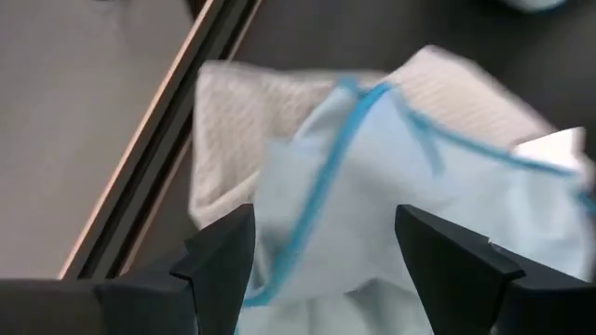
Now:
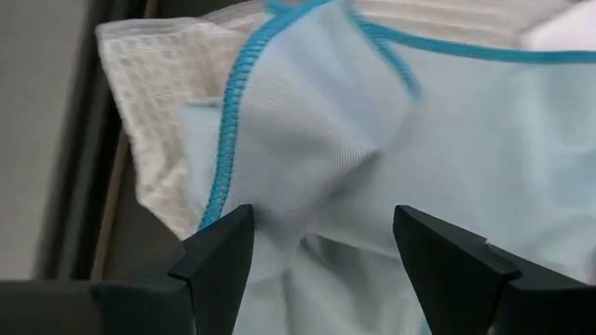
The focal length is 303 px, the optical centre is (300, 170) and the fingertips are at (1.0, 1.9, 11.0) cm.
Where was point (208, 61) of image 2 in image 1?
[278, 109]
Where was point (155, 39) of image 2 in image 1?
[245, 82]
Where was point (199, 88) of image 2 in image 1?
[267, 128]
